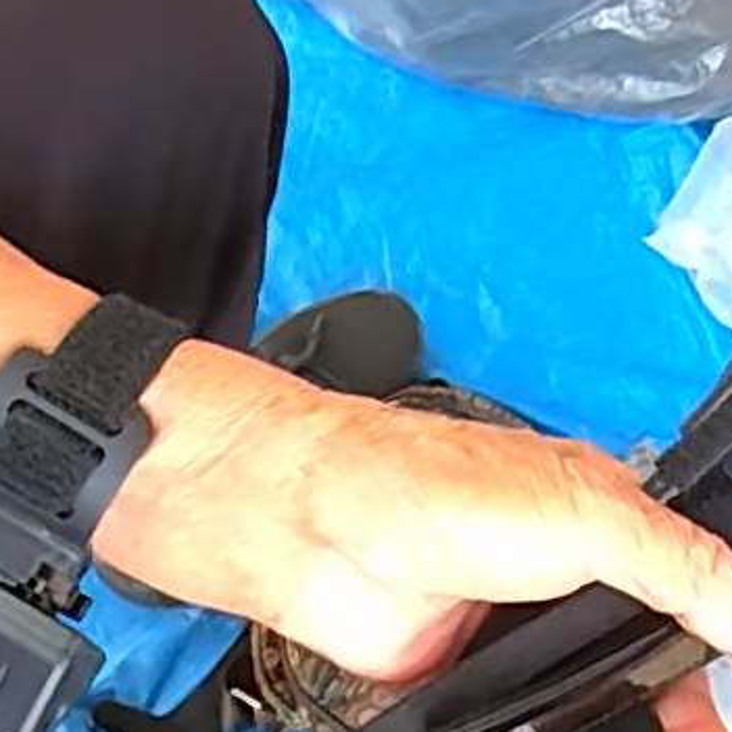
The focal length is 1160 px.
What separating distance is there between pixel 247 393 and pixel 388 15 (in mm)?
573

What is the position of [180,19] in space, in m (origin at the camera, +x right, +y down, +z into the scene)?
(-0.052, -0.095, 0.322)

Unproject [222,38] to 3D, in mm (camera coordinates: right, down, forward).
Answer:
(-41, -93, 331)

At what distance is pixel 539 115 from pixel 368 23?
0.438ft

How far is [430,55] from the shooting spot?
792mm

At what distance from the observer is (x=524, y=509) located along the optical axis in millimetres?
246

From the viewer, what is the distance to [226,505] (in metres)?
0.252

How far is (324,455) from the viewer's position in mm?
248

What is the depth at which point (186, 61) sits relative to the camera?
0.326m

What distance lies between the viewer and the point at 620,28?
2.496ft

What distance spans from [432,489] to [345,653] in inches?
1.79

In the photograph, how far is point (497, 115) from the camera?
819 mm

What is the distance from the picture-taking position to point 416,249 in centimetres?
78.1

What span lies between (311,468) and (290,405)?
0.015 m

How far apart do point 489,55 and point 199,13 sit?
0.487m

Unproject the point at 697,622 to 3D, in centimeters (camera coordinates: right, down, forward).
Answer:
(7.2, 5.6, 25.7)

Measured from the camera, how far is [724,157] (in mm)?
737

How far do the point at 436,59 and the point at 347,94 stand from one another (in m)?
0.066
